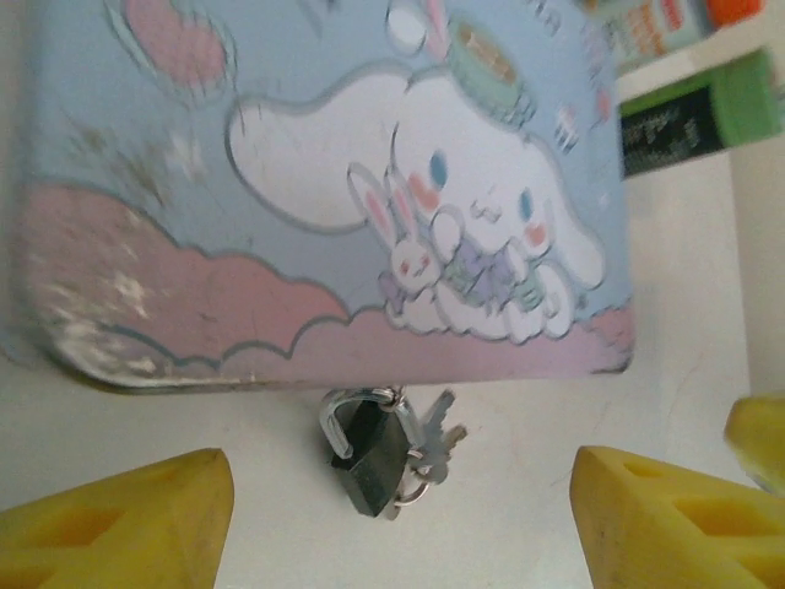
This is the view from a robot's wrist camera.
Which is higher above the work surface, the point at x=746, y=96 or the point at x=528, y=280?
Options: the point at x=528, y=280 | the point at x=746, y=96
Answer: the point at x=746, y=96
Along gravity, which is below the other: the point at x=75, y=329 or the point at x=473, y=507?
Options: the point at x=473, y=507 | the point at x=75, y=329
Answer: the point at x=473, y=507
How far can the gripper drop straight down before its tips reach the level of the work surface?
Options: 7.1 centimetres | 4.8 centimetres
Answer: 7.1 centimetres
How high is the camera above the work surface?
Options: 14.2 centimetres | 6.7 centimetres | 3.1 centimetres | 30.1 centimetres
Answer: 14.2 centimetres
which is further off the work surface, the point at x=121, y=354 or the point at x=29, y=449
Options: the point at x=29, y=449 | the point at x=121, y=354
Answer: the point at x=121, y=354
